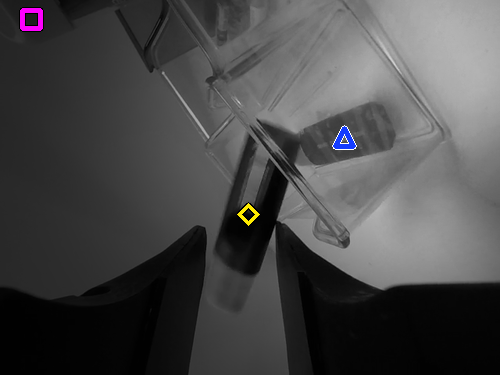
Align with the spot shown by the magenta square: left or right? left
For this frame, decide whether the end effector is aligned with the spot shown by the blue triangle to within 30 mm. No
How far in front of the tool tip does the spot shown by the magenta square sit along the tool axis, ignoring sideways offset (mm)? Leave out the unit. 119
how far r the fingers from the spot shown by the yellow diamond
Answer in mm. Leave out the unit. 16
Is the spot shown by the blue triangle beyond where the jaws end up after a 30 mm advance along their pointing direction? Yes
